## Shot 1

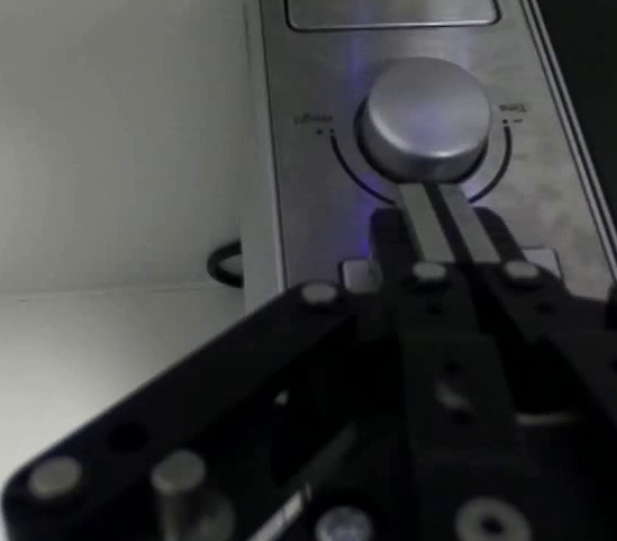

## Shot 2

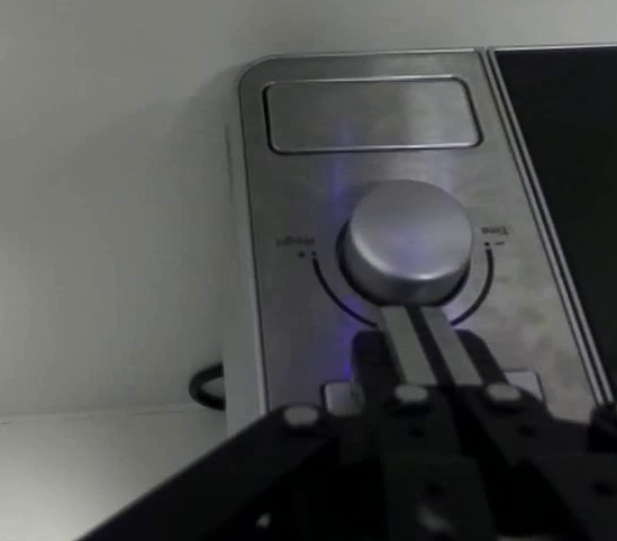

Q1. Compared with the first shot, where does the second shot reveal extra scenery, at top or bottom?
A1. Top.

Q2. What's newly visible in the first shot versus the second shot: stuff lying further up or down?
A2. Down.

